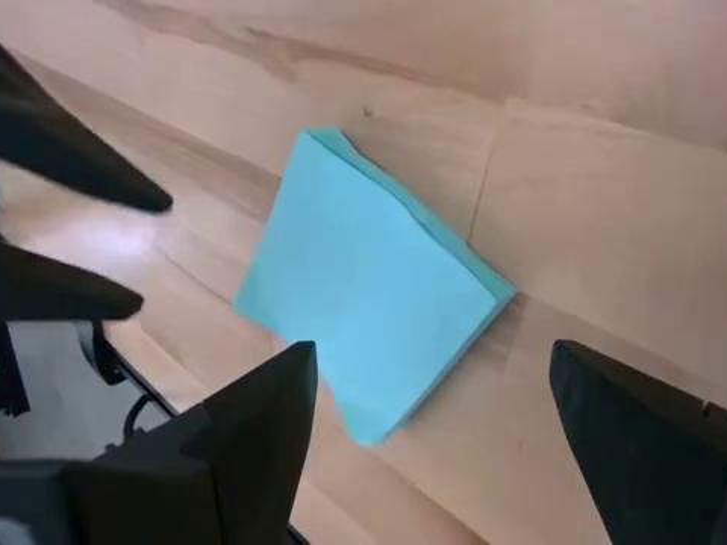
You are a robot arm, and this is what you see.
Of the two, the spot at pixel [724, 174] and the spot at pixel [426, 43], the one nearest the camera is the spot at pixel [724, 174].
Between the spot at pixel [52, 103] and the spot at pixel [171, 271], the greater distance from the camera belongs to the spot at pixel [171, 271].
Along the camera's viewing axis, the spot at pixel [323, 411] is 21.0 cm out.
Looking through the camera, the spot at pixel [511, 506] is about 15.5 cm away.
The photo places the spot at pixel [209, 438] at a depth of 6.4 cm.
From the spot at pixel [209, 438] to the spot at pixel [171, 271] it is 21.7 cm.
